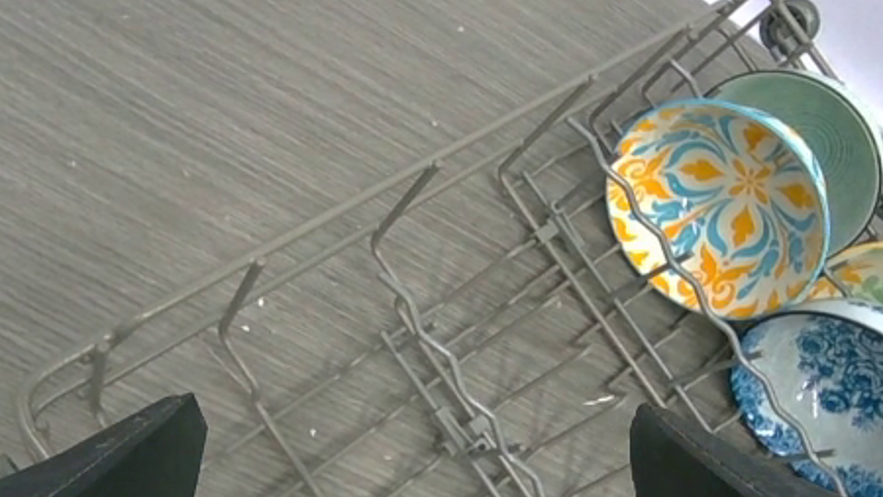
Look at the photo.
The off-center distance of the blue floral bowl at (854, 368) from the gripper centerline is 0.230 m to the right.
